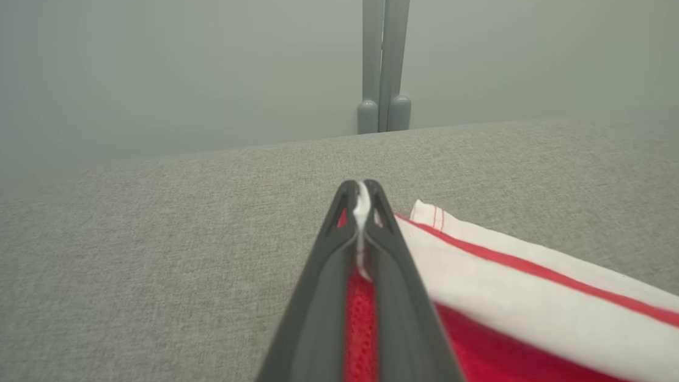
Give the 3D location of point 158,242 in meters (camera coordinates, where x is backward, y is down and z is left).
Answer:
(-0.186, 0.031, 0.110)

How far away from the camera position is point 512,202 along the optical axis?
19.2 cm

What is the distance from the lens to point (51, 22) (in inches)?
15.03

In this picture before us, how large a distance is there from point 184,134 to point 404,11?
1.397 ft

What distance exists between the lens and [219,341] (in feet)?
0.466

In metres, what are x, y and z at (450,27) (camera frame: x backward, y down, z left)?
(-0.455, -0.266, -0.180)

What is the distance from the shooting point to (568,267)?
0.149 metres

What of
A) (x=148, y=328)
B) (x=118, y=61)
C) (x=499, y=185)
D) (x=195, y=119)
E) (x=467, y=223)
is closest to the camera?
(x=148, y=328)

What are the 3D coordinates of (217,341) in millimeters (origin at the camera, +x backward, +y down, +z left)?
(-142, 69, 56)

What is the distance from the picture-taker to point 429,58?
0.492m

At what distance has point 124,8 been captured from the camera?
1.252 ft

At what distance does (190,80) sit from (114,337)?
1.392 ft

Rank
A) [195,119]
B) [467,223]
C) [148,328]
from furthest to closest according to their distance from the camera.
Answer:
[195,119] → [467,223] → [148,328]

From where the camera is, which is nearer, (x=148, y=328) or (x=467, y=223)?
(x=148, y=328)

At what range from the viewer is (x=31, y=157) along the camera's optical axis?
53.2 centimetres

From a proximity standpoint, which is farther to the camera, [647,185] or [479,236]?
[647,185]

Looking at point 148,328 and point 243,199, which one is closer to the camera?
point 148,328

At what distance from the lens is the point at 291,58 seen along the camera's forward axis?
458 millimetres

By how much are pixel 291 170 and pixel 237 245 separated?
2.95 inches

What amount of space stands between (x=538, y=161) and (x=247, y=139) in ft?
1.542

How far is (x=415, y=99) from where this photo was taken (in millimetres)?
549

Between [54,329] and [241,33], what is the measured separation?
40.6cm

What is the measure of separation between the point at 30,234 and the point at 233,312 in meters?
0.162
